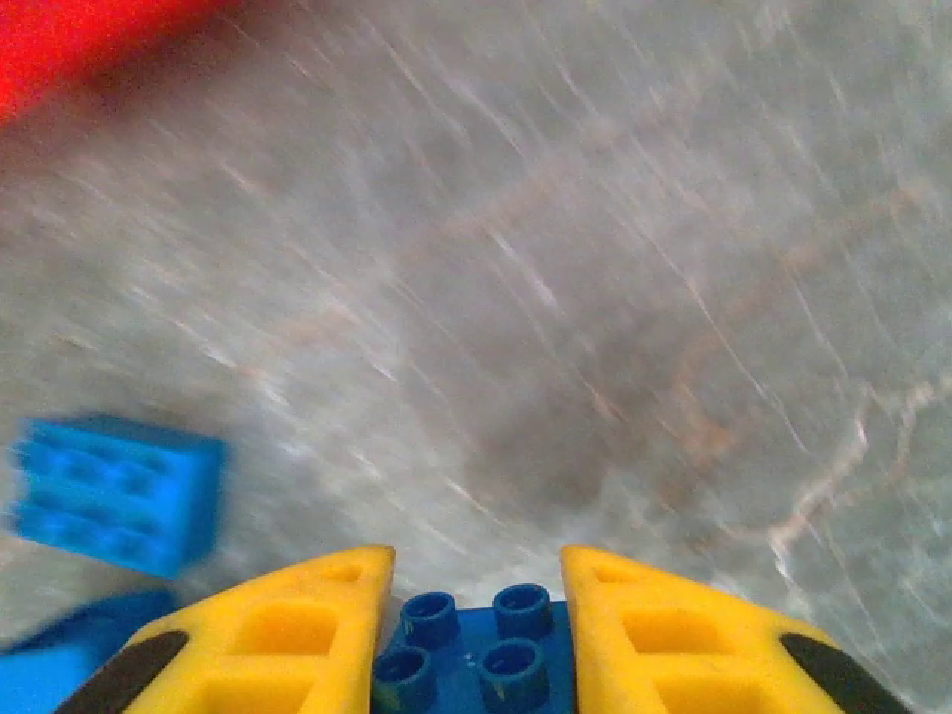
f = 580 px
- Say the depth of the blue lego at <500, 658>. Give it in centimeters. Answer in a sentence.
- Measured from the camera, the blue lego at <500, 658> is 7.8 cm away.
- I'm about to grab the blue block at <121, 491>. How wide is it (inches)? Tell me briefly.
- Width-wise, the blue block at <121, 491> comes in at 1.4 in.
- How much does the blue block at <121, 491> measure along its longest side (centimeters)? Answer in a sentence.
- At full length, the blue block at <121, 491> measures close to 5.1 cm.
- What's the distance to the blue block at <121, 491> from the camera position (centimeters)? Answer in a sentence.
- From the lens, the blue block at <121, 491> is about 14.0 cm away.
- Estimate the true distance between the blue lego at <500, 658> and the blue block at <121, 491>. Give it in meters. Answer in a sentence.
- Taking depth into account, the blue lego at <500, 658> and the blue block at <121, 491> are 0.110 m apart.
